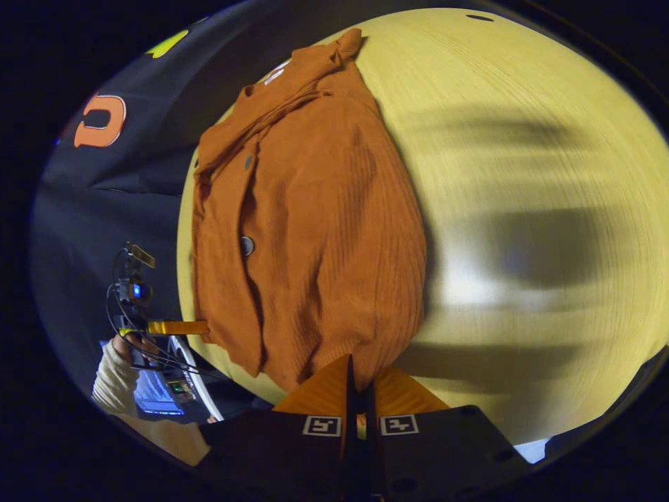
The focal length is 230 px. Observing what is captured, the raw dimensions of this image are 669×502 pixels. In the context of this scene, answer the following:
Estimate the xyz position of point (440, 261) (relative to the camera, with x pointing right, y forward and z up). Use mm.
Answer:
(58, 113, -7)

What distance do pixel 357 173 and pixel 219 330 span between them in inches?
11.32

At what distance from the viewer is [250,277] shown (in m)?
0.20

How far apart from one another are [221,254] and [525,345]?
0.32 m

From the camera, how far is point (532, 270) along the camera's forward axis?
0.261 ft

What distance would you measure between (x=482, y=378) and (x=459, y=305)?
0.05m

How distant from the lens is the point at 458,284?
10.5 cm

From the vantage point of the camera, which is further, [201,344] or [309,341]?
[201,344]

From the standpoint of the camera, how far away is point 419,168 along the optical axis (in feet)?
0.41

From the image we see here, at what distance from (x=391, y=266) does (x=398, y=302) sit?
0.02 m

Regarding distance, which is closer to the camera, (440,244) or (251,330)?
(440,244)

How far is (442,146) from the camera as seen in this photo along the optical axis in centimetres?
11.7

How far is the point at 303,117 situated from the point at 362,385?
10.52 inches

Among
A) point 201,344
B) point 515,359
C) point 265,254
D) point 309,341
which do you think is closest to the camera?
point 515,359

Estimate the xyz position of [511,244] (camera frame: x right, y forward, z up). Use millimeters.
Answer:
(89, 88, 5)

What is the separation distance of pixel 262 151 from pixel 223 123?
0.821ft

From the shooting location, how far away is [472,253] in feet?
0.34

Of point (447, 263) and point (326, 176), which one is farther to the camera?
point (326, 176)

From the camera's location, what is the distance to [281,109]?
214 mm

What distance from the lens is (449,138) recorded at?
0.11 m

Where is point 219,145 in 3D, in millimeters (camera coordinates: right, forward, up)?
(-190, 289, 191)

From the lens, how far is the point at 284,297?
0.545 ft

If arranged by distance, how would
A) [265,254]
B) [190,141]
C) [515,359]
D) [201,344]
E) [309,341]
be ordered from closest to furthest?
[515,359] < [309,341] < [265,254] < [201,344] < [190,141]
